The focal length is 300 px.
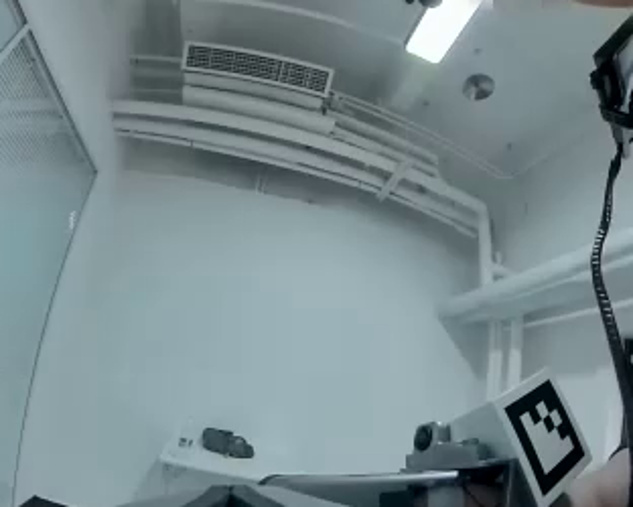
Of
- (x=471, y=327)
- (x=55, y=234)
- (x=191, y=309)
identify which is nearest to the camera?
(x=55, y=234)

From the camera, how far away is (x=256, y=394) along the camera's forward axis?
71.62 inches

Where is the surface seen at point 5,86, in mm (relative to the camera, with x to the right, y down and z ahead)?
(-1184, -821, 843)

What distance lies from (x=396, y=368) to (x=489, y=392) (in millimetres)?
726

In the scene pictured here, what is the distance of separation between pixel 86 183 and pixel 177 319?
3.749ft

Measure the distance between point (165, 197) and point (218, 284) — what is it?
2.684 feet

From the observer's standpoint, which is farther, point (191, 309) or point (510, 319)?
point (510, 319)

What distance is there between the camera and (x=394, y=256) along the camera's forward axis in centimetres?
262.0

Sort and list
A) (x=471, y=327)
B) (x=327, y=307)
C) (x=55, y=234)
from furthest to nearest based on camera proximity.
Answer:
(x=471, y=327)
(x=327, y=307)
(x=55, y=234)

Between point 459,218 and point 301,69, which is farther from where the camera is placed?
point 459,218

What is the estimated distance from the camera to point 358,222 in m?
2.639

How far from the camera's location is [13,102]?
91.6 centimetres

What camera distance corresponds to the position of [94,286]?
170.3 centimetres

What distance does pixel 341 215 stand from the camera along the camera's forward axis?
261.0 cm

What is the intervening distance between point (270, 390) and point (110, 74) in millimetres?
2447

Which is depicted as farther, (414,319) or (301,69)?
(414,319)

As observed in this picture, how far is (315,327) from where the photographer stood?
2.141 metres

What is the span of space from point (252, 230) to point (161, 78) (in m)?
1.434

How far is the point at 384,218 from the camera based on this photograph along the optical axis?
2.751m

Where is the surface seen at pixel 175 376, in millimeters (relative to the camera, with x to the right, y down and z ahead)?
(-877, 762, 1679)

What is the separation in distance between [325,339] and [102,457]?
173.3cm

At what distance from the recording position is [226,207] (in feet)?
7.564

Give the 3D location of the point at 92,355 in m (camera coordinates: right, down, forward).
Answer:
(-1.413, 0.602, 1.521)
